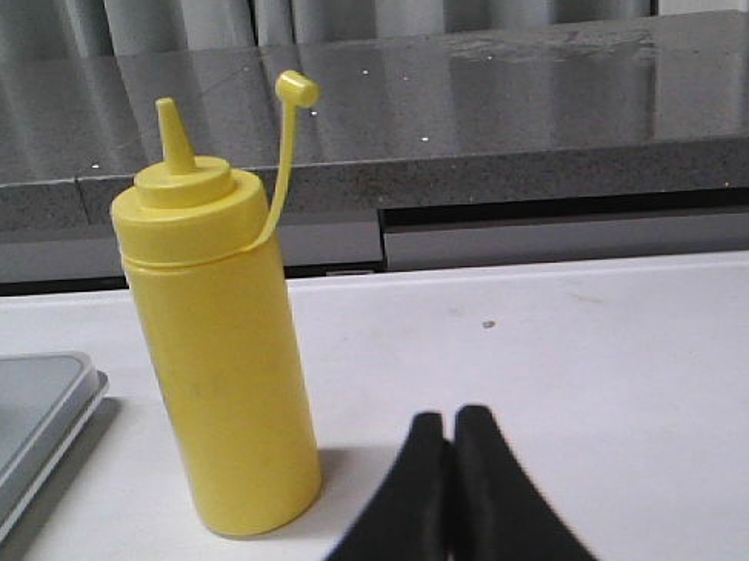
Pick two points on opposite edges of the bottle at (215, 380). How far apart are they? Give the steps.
True size ≈ 17.8 cm
Edges: (214, 158), (217, 533)
Apparent size = sqrt((217 - 214)^2 + (533 - 158)^2) = 375 px
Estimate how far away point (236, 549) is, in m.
0.35
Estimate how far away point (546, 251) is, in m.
0.61
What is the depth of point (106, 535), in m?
0.37
